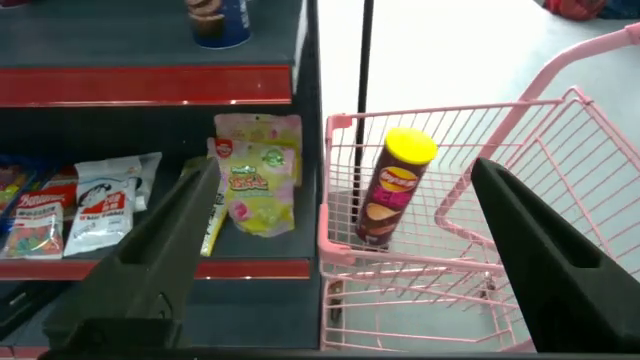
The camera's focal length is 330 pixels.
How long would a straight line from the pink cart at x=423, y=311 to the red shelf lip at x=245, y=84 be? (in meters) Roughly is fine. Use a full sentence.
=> Going straight from the pink cart at x=423, y=311 to the red shelf lip at x=245, y=84 covers 1.01 m.
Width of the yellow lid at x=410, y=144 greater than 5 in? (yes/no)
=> no
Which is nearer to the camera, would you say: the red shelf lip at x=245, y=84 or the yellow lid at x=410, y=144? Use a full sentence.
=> Weighing the red shelf lip at x=245, y=84 against the yellow lid at x=410, y=144 for camera distance, the nearer is the red shelf lip.
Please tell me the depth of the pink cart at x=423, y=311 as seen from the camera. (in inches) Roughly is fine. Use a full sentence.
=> The distance between the lens and the pink cart at x=423, y=311 is 43 in.
